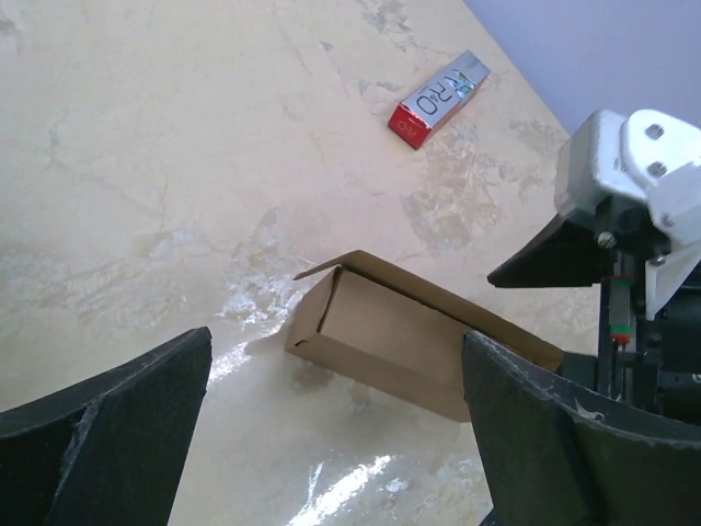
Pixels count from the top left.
larger camera distance the spot at pixel (289, 356) or the spot at pixel (636, 147): The spot at pixel (289, 356)
larger camera distance the spot at pixel (486, 506) or the spot at pixel (6, 255): The spot at pixel (486, 506)
larger camera distance the spot at pixel (501, 471) or the spot at pixel (236, 492): The spot at pixel (236, 492)
the spot at pixel (60, 240) camera depth: 32.6 centimetres
spatial distance the spot at pixel (6, 255) to the spot at pixel (289, 356): 22.2 centimetres
the spot at pixel (60, 240) to the spot at pixel (486, 506) dist: 41.8 centimetres
est. distance the spot at pixel (501, 471) to the spot at pixel (636, 147): 11.9 centimetres
